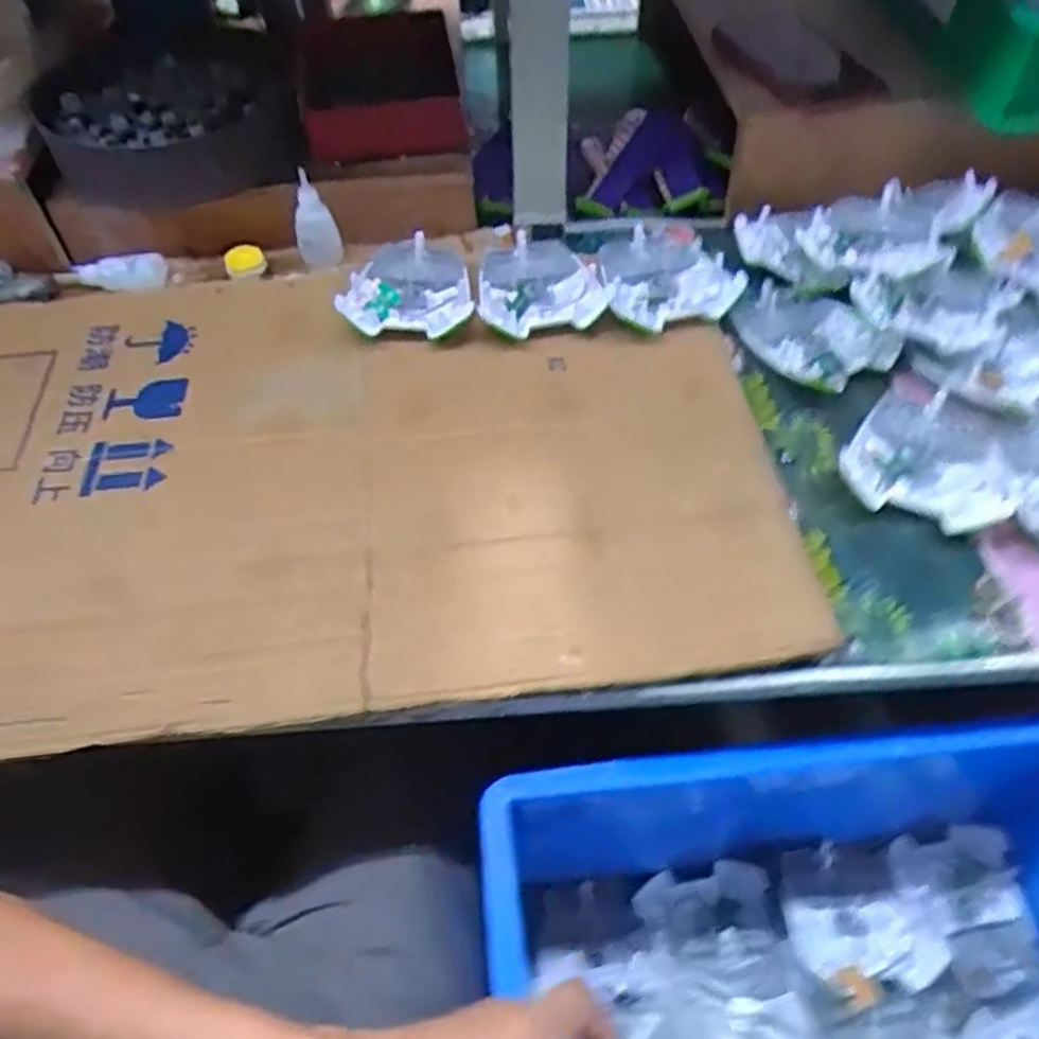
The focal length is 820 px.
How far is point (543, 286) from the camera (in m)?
0.634
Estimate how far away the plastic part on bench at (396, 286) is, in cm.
63.7
